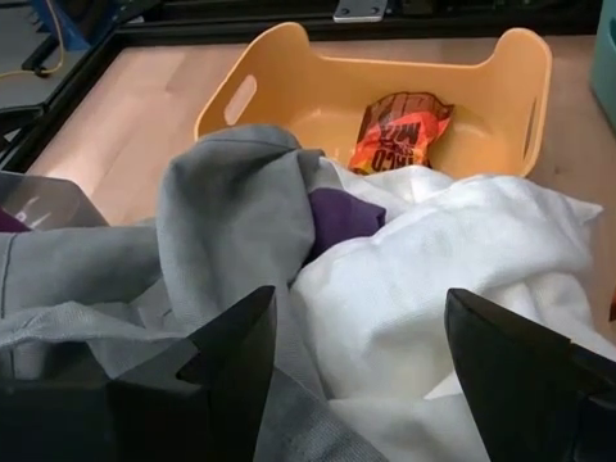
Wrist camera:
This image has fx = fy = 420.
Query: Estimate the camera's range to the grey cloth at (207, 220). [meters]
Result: about 0.177 m
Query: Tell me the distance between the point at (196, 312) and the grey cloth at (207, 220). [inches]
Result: about 1.9 in
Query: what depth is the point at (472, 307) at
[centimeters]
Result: about 9.0 cm
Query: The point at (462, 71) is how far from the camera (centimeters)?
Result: about 29.5 cm
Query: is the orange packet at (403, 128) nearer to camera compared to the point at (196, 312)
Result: nope
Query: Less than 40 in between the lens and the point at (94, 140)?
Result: yep
